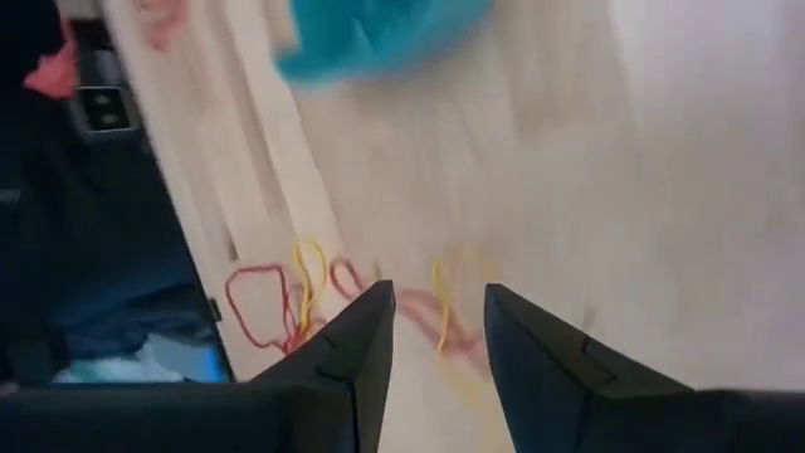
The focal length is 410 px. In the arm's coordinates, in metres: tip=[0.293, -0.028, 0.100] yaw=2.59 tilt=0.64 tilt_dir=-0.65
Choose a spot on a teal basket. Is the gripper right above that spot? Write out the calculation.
Teal basket: pixel (365, 37)
Going straight down, the gripper lands at: (562, 215)
Error right in the picture: about -0.112 m
Error up in the picture: about 0.085 m
Picture right, in the arm's axes = (cos(yaw), sin(yaw)) = (cos(2.59), sin(2.59)) = (-0.852, 0.524)
Picture up, in the arm's axes = (-sin(yaw), cos(yaw)) = (-0.524, -0.852)
Move = error right * picture right + error up * picture up = -0.112 * (-0.852, 0.524) + 0.085 * (-0.524, -0.852) = (0.051, -0.131) m
New position = tip + move = (0.293, -0.028) + (0.051, -0.131) = (0.344, -0.159) m
Distance to move = sqrt(0.051^2 + (-0.131)^2) = 0.141 m
Lined up (within 0.02 m)? 0.141 >= 0.02, so no
